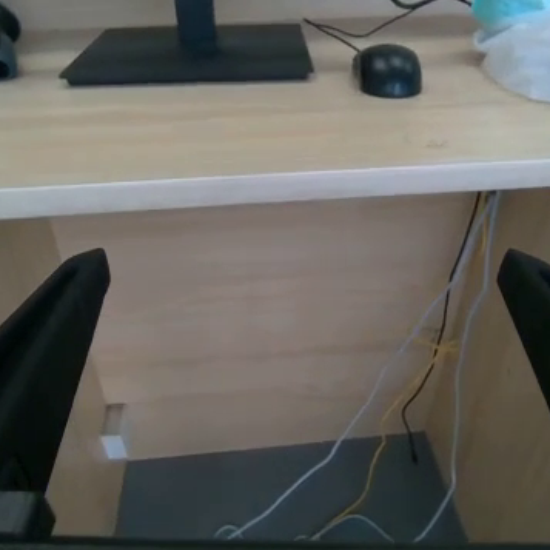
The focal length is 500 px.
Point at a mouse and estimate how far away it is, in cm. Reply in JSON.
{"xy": [385, 62], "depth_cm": 40.8}
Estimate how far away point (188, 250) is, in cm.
85.9
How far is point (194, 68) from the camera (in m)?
0.46
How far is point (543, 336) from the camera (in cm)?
11.1
